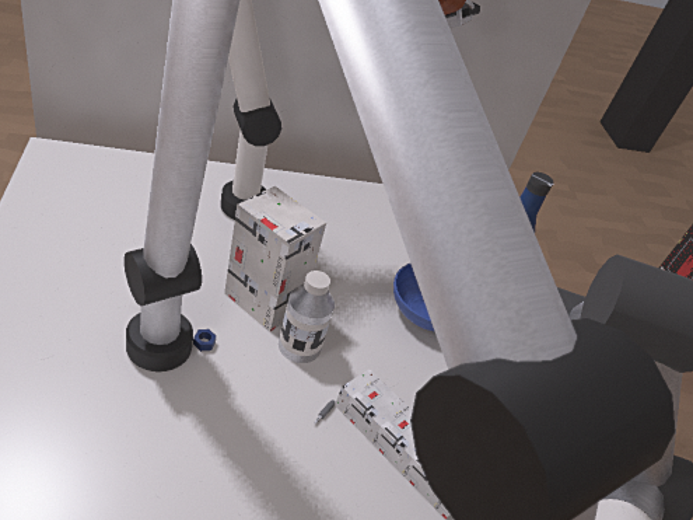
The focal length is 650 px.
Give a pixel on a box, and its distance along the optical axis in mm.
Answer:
(270, 254), 797 mm

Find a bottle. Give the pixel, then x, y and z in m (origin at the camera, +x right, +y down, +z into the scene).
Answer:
(307, 318), at (-0.048, 0.072, 0.786)

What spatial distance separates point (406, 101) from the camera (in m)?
0.254

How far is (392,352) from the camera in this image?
2.934 ft

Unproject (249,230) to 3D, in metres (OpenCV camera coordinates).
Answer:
(-0.121, -0.036, 0.805)

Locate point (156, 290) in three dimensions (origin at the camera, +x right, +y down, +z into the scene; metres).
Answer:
(-0.206, 0.034, 0.688)

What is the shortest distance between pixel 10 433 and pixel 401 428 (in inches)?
17.11

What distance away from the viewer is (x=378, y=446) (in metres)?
0.767

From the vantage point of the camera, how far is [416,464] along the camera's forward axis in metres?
0.727

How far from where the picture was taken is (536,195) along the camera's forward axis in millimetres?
868

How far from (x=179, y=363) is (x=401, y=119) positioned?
605 millimetres

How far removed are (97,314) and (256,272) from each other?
0.215m

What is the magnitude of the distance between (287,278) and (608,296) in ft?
1.268

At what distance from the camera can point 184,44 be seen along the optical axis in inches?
19.11

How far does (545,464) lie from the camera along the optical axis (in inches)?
7.64

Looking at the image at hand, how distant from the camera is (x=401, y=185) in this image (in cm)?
25.3
